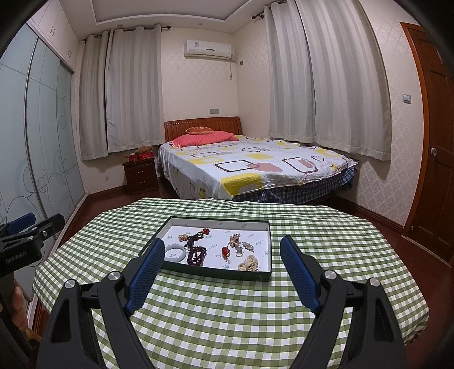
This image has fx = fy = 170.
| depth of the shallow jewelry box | 48 centimetres |
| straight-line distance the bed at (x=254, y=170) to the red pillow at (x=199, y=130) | 174 centimetres |
